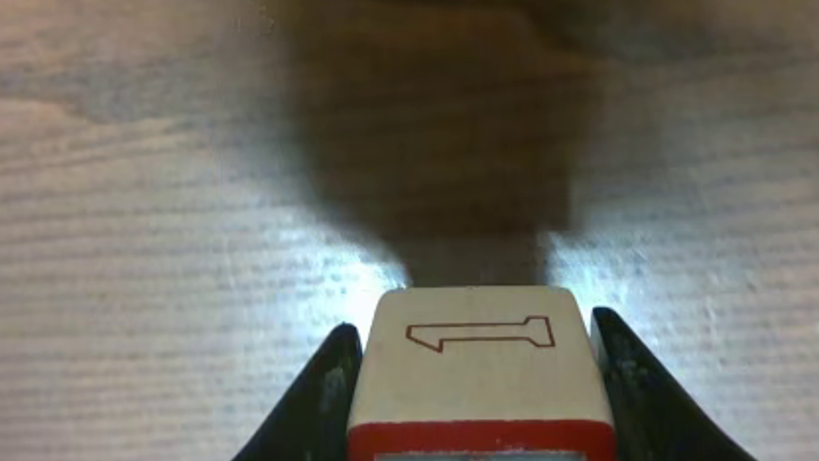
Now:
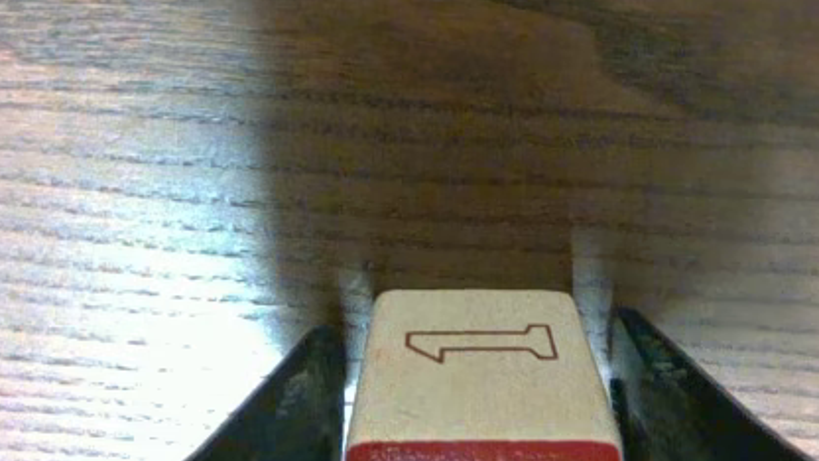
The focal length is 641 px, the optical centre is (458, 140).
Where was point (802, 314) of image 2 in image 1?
[765, 216]
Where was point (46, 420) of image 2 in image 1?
[166, 404]
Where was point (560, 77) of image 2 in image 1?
[509, 55]
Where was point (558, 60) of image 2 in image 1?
[504, 41]
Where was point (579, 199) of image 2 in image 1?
[549, 152]
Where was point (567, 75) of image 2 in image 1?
[515, 52]
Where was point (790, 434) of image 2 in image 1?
[783, 324]
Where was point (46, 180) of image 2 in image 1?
[131, 211]
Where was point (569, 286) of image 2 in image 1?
[557, 226]
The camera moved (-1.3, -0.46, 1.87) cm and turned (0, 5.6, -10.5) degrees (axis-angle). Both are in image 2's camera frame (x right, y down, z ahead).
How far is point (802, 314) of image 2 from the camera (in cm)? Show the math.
Match in image 1: (765, 216)
Lens distortion: small
Without the rotation = (765, 216) rotated by (0, -5.6, 10.5) degrees = (674, 260)
Shift in x = 674 − 802 = -128 px
Pixels from centre = 674 − 458 = 216 px
Depth = (focal length × move right − pixels from centre × move ahead) / shift = (641 × (-1.3) − 216 × 1.87) / (-128) = (-833.3 − 403.92) / (-128) = -1237.22 / (-128) = 9.7 cm
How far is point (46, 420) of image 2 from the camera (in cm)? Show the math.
Match in image 1: (166, 404)
Lens distortion: small
Without the rotation = (166, 404) rotated by (0, -5.6, 10.5) degrees = (40, 352)
Shift in y = 352 − 420 = -68 px
Pixels from centre = 352 − 140 = 212 px
Depth = (focal length × move down − pixels from centre × move ahead) / shift = (641 × (-0.46) − 212 × 1.87) / (-68) = (-294.86 − 396.44) / (-68) = -691.3 / (-68) = 10.2 cm
